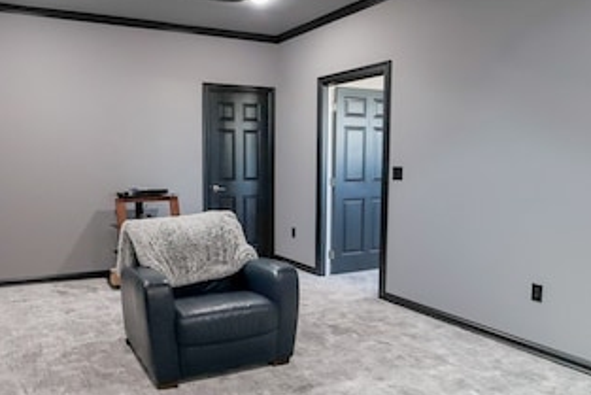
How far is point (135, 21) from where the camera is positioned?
483cm

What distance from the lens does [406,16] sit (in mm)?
4150

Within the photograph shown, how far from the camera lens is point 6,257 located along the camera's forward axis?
14.5 feet

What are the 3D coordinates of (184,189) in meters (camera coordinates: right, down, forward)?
(-1.23, -0.08, 5.24)

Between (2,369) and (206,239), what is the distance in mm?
1409

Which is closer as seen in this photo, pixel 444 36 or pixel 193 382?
pixel 193 382

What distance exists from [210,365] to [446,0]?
10.1 feet

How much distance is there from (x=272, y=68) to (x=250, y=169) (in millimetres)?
1189

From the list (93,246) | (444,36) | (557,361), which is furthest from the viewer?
(93,246)

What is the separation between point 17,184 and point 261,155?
2635mm

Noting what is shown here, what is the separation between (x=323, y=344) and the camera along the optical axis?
3.36 m

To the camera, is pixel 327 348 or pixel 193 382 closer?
pixel 193 382

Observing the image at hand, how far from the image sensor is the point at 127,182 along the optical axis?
4926mm

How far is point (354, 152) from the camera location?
5398 millimetres

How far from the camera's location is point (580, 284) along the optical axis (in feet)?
10.2

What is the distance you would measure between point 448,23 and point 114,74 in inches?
122

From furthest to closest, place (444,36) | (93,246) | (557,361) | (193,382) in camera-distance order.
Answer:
1. (93,246)
2. (444,36)
3. (557,361)
4. (193,382)

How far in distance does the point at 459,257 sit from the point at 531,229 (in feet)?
1.94

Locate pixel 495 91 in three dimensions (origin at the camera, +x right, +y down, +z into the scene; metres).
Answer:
(1.32, -0.71, 3.53)

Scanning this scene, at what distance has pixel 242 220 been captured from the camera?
5746mm

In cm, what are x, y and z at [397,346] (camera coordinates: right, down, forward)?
(64, 98, 338)

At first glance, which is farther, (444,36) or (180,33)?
(180,33)

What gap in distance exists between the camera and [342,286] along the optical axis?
4.92m
